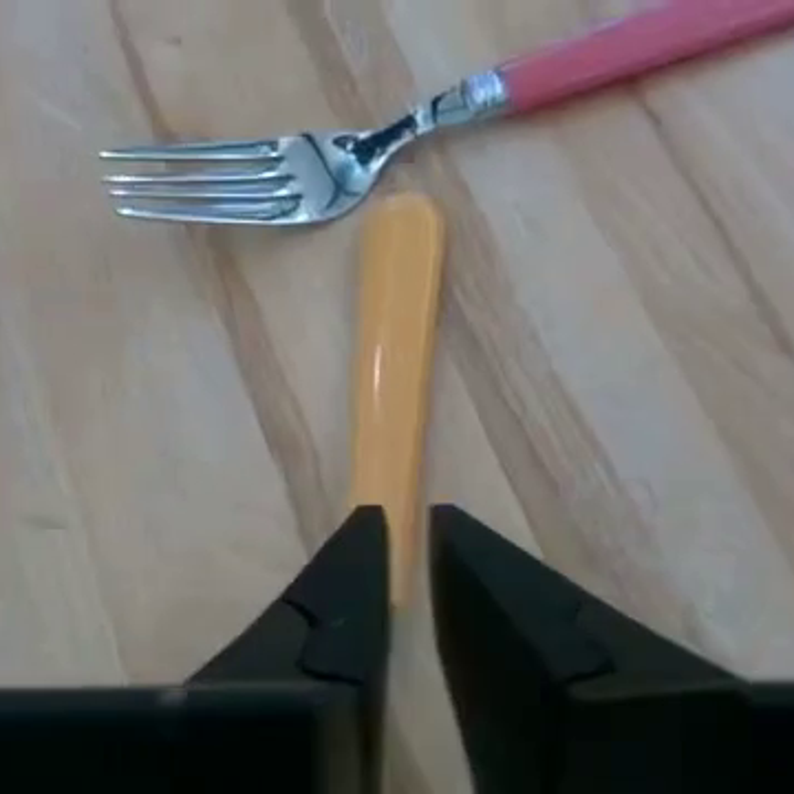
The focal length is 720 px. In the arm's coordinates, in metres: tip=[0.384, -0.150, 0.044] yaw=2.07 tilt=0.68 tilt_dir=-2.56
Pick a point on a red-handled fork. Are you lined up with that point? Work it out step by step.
Red-handled fork: pixel (287, 177)
Spot straight below the gripper: (397, 566)
Gap right in the picture ≈ -0.025 m
Gap up in the picture ≈ 0.097 m
Picture right, in the arm's axes = (cos(yaw), sin(yaw)) = (cos(2.07), sin(2.07)) = (-0.479, 0.878)
Picture up, in the arm's axes = (-sin(yaw), cos(yaw)) = (-0.878, -0.479)
Move = gap right * picture right + gap up * picture up = -0.025 * (-0.479, 0.878) + 0.097 * (-0.878, -0.479) = (-0.073, -0.068) m
Goal = tip + move = (0.384, -0.150) + (-0.073, -0.068) = (0.311, -0.218) m
Length of the move = sqrt((-0.073)^2 + (-0.068)^2) = 0.100 m
Lined up (within 0.02 m)? 0.100 >= 0.02, so no
